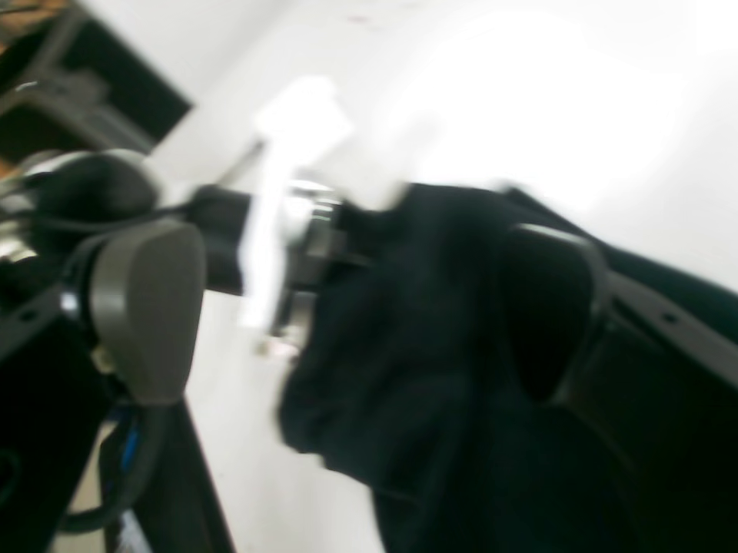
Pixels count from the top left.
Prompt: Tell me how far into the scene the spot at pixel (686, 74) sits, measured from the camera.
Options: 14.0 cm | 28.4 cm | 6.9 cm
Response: 28.4 cm

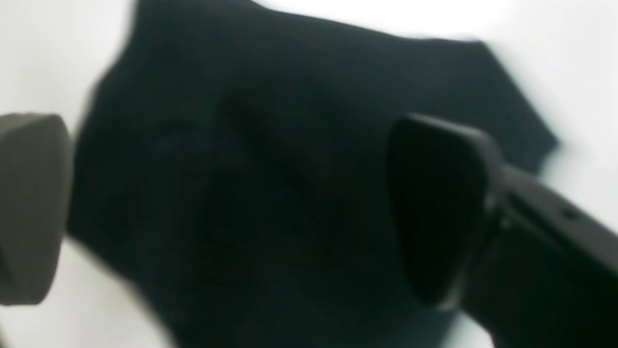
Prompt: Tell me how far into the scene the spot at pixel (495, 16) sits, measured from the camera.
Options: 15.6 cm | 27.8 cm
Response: 27.8 cm

